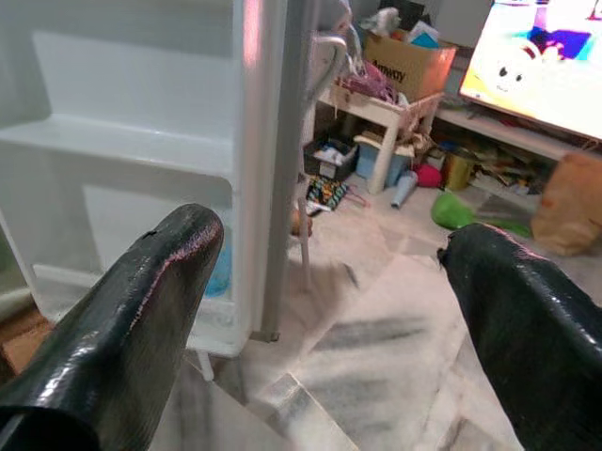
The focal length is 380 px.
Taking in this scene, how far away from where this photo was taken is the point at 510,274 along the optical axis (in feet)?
0.245

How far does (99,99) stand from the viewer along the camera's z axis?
48.2 cm

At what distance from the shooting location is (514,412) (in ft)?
0.241

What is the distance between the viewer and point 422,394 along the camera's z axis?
936 mm

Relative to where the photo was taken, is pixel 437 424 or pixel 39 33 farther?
pixel 437 424

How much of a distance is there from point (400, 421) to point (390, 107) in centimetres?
110.6

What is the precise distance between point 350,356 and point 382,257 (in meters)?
0.435

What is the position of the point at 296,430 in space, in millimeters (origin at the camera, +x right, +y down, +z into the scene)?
(-5, 463, 839)

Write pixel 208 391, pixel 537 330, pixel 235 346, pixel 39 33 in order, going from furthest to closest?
pixel 208 391, pixel 235 346, pixel 39 33, pixel 537 330

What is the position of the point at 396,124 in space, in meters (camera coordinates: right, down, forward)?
(0.384, -0.381, 1.511)

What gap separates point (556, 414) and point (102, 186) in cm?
61.8

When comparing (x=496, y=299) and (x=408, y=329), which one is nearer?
(x=496, y=299)

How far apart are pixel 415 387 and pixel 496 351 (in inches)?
38.82

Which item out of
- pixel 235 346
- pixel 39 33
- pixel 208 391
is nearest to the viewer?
pixel 39 33

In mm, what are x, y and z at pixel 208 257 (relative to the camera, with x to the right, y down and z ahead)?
(-23, 9, 96)

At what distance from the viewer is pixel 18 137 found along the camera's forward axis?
457 mm

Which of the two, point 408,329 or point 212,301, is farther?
point 408,329

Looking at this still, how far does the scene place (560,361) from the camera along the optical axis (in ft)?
0.203

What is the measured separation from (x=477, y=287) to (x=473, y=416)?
3.310 feet

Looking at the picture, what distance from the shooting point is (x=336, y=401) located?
2.947 ft

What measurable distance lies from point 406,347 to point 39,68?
993mm

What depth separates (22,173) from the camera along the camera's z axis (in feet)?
1.685

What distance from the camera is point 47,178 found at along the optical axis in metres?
0.550
